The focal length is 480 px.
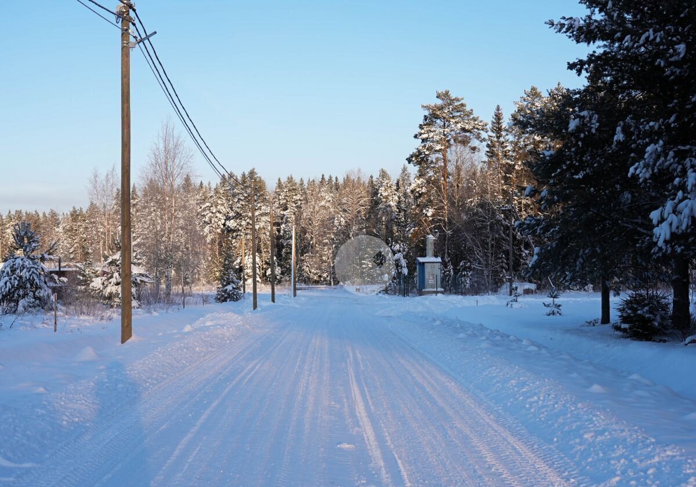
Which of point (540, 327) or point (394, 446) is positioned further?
point (540, 327)

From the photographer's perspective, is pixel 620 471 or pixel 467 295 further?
pixel 467 295

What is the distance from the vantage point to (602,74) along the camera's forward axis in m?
12.5

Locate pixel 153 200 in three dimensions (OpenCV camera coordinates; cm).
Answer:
(-1440, -321, 3566)

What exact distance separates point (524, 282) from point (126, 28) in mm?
32673

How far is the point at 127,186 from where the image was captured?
12.9 m

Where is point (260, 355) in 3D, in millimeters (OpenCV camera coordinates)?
(-1999, 2557, 11000)

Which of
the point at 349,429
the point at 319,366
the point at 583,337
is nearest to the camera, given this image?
the point at 349,429

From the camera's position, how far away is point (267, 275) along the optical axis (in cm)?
7100

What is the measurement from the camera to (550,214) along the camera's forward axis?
16484mm

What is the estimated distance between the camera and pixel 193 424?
571 cm

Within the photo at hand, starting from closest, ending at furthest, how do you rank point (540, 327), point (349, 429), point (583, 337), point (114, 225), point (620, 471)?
point (620, 471) < point (349, 429) < point (583, 337) < point (540, 327) < point (114, 225)

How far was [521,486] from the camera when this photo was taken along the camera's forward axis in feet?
13.4

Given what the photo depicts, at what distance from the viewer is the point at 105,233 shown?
163 feet

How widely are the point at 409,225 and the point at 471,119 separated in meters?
13.4

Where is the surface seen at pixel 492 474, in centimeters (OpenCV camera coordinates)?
(129, 208, 431)

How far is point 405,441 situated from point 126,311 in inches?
394

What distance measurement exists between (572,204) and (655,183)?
1.81m

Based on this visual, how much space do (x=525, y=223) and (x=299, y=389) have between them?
10581mm

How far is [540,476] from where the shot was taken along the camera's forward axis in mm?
4297

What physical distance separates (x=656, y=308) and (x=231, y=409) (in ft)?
38.0

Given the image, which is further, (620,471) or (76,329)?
(76,329)

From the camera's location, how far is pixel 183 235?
37.1 m
